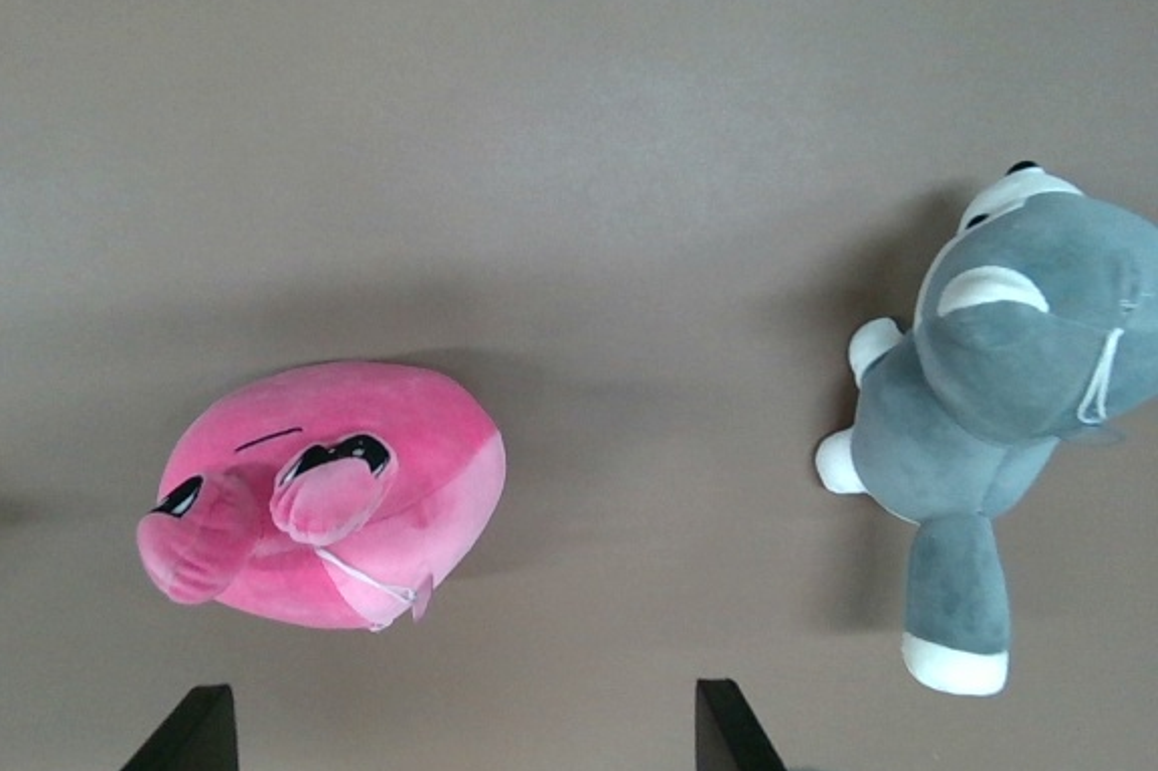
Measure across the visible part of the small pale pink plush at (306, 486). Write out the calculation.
Physical size: about 16.4 cm
Edges: (171, 461), (487, 520)
Size in the image = sqrt((487 - 171)^2 + (520 - 461)^2) = 321 px
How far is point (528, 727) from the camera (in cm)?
55.4
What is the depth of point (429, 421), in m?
0.39
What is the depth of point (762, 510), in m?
0.51
